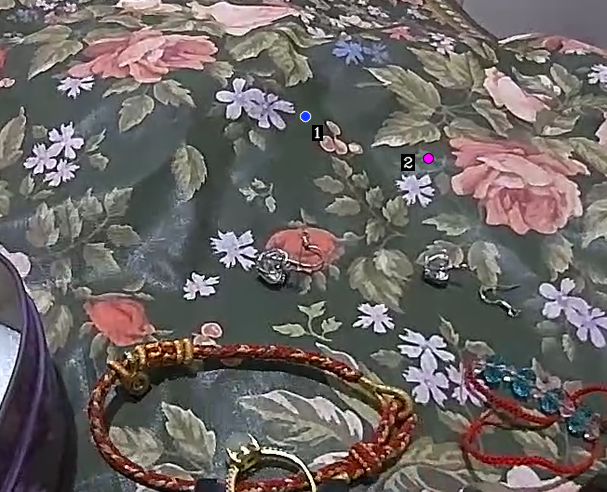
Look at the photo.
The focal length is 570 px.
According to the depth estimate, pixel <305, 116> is 0.217 meters from the camera.
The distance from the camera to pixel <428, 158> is 0.217 meters.
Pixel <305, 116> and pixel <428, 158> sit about 0.049 meters from each other.
